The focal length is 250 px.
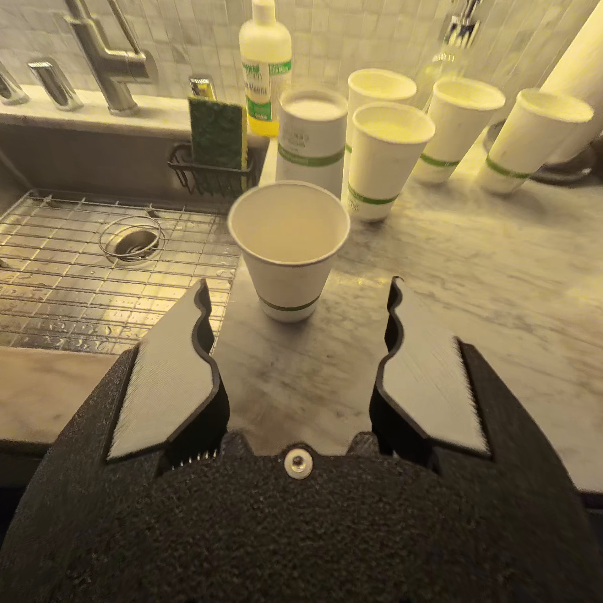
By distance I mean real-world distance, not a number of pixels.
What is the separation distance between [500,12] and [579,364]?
0.533 m

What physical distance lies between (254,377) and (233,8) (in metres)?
0.579

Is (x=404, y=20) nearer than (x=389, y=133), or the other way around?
(x=389, y=133)

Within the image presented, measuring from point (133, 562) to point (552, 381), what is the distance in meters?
0.341

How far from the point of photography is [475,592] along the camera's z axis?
37mm

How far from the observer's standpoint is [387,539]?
0.138 feet

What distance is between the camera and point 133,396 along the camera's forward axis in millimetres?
69

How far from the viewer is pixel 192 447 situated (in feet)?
0.213

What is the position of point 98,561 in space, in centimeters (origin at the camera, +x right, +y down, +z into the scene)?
(-3.2, 4.1, 4.0)

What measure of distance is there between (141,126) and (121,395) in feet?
1.880

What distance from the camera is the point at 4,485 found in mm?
200

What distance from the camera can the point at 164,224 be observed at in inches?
22.64

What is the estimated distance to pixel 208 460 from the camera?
5.4 centimetres

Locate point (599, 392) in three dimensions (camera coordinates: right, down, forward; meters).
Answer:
(0.283, 0.086, 0.241)

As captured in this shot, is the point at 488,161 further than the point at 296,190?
Yes

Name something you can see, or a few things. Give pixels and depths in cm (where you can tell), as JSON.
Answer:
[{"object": "green band", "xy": [289, 308]}, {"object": "marble counter", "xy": [473, 293], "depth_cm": 29.5}, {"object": "sponge", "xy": [217, 137], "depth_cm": 44.7}, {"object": "soap bottle", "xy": [266, 68], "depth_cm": 37.6}]

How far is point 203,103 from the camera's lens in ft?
1.373

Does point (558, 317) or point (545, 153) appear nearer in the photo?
point (558, 317)
